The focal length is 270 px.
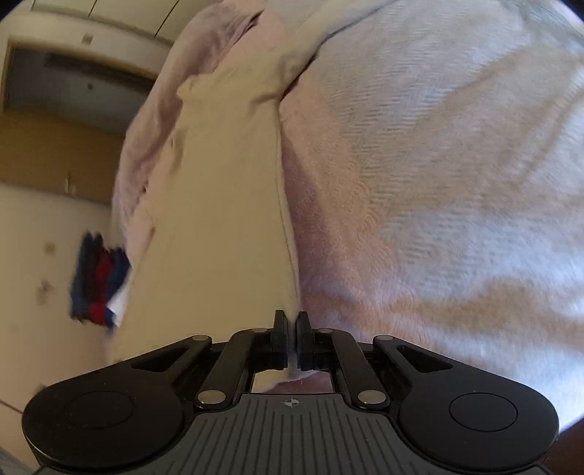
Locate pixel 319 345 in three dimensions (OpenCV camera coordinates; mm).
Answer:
(10, 35, 99)

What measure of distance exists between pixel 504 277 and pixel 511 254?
13 millimetres

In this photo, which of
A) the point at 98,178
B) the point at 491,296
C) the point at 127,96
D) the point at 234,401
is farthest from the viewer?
the point at 127,96

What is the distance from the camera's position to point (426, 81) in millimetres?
155

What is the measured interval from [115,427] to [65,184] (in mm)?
2348

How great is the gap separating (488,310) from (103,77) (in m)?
3.49

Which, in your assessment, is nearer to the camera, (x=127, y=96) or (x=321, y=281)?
(x=321, y=281)

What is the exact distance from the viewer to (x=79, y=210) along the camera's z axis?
1.63m

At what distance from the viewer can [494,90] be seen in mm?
115

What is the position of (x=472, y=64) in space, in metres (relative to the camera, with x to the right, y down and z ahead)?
(0.128, -0.135, 0.126)

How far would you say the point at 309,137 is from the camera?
0.24 meters

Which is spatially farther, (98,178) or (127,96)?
(127,96)

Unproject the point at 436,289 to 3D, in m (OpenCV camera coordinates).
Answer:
(0.085, 0.021, 0.145)

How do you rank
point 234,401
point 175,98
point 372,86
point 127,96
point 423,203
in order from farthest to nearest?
point 127,96
point 175,98
point 372,86
point 423,203
point 234,401

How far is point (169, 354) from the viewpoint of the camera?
7.9 centimetres

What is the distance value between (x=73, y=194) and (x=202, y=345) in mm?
2281

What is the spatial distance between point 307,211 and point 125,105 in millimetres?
3402

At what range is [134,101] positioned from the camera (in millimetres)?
2398

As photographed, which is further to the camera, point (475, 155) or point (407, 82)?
point (407, 82)

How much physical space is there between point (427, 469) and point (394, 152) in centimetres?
18.4

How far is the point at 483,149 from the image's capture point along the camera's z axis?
0.12 metres

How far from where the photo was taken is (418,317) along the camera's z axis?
15.0 centimetres

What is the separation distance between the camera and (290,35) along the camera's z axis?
30.3 centimetres
